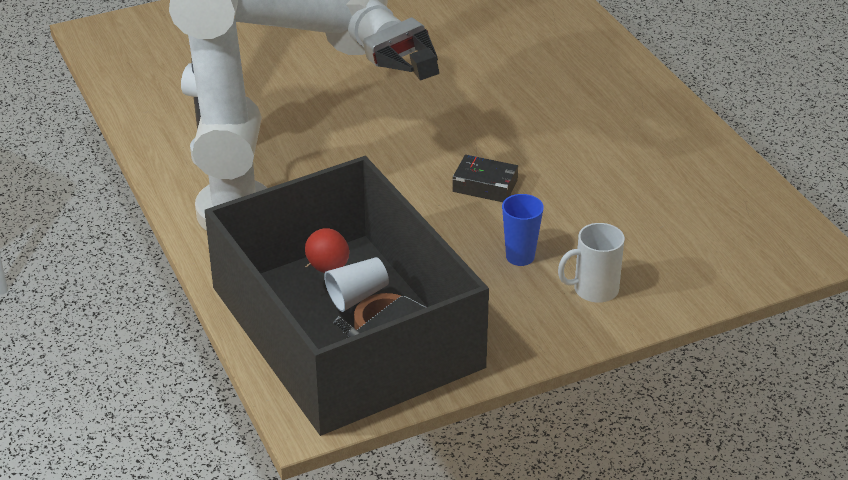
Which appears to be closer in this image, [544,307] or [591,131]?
[544,307]

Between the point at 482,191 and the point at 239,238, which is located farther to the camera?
the point at 482,191

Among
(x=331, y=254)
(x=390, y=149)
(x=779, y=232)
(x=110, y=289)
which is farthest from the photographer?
(x=110, y=289)

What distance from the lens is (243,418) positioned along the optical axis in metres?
3.310

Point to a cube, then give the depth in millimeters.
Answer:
(424, 64), 2579 millimeters

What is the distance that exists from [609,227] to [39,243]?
66.41 inches

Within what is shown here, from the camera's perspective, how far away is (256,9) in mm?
2564

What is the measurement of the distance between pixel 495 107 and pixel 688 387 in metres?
0.785

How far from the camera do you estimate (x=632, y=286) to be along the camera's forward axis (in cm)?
266.5

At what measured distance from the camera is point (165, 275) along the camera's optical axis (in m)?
3.671

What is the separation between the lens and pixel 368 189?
2682 mm

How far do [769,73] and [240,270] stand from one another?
2.298m

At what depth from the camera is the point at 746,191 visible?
2.871 m

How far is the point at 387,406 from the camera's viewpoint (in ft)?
7.994

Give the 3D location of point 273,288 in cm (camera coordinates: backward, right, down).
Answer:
(-265.6, -25.6, 8.3)

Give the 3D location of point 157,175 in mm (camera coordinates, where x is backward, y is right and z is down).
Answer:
(-2908, -497, -120)

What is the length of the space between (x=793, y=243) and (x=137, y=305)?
1561mm

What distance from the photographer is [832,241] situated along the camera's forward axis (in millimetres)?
2759
